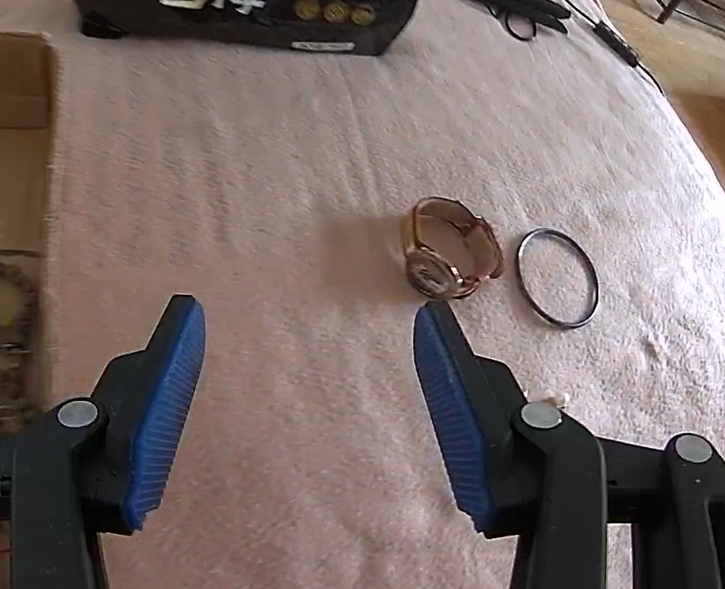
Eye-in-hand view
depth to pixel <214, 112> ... 0.302 m
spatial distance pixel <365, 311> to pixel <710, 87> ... 1.770 m
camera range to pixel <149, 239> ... 0.255 m
